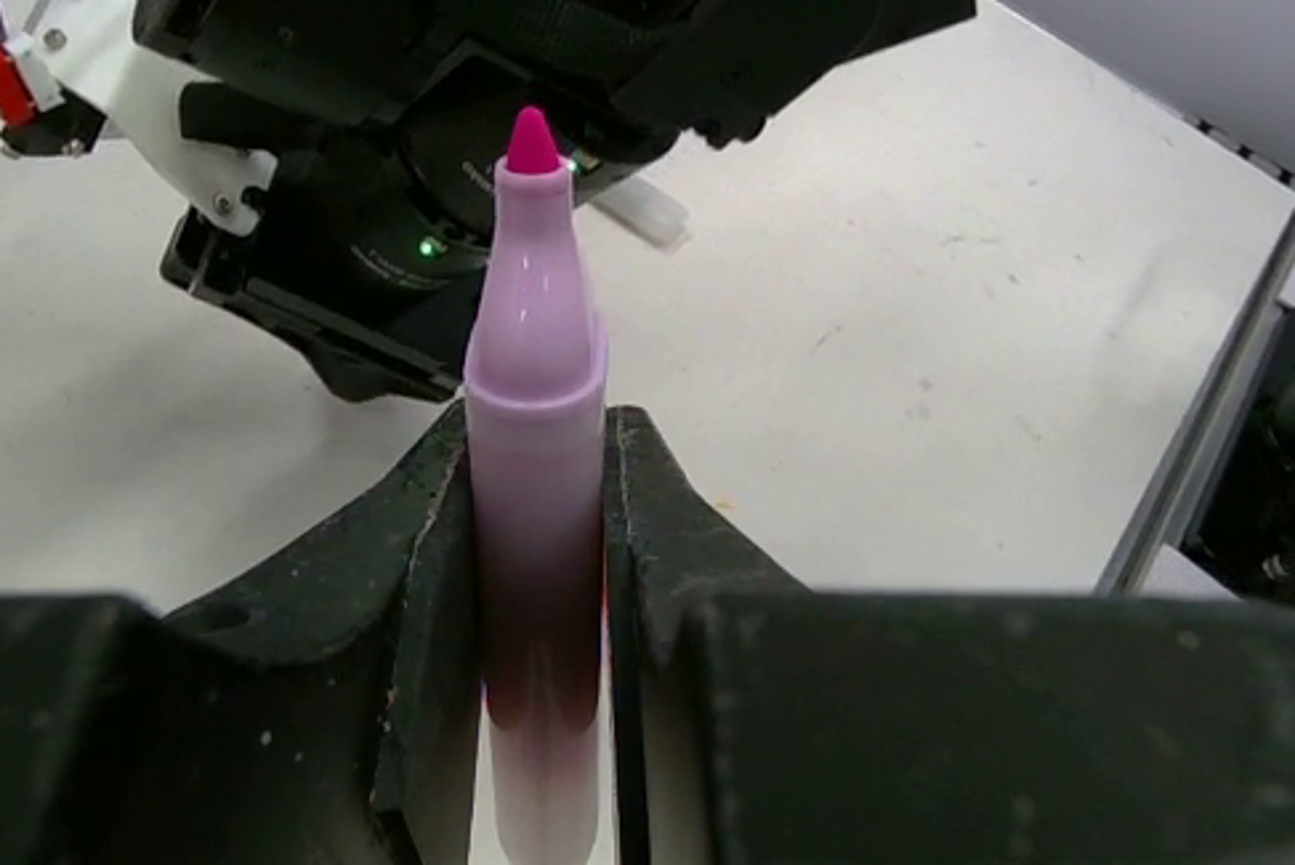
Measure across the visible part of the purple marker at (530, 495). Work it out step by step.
True span ≈ 1.3 cm
Endpoints: (474, 495), (599, 495)
Span in the image = 599 − 474 = 125 px
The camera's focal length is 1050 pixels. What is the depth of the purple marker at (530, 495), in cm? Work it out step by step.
Depth = focal length × true span ÷ span in the image = 1050 × 1.3 ÷ 125 = 10.9 cm
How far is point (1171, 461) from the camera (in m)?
0.497
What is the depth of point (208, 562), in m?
0.370
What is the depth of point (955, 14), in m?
0.216
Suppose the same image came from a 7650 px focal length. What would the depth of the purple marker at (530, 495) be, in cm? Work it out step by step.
Depth = focal length × true span ÷ span in the image = 7650 × 1.3 ÷ 125 = 79.6 cm
